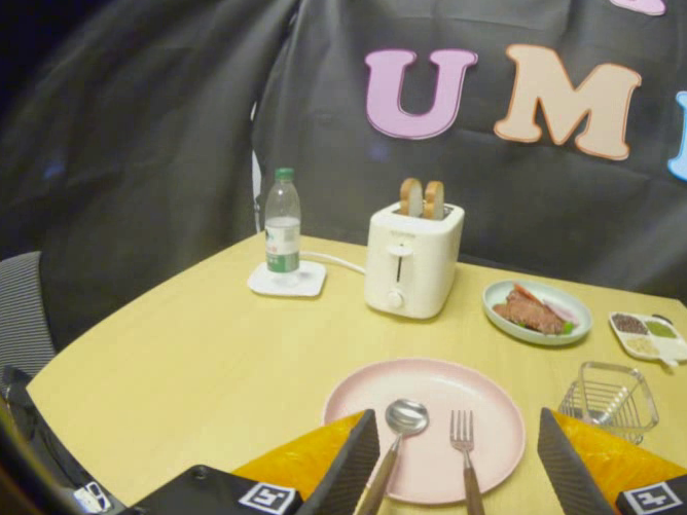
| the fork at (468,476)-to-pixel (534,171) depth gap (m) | 0.452 |
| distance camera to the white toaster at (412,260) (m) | 0.464 |
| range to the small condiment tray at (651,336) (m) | 0.377 |
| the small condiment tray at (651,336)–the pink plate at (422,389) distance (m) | 0.431 |
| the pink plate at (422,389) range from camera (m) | 0.344 |
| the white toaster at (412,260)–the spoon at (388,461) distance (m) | 0.307 |
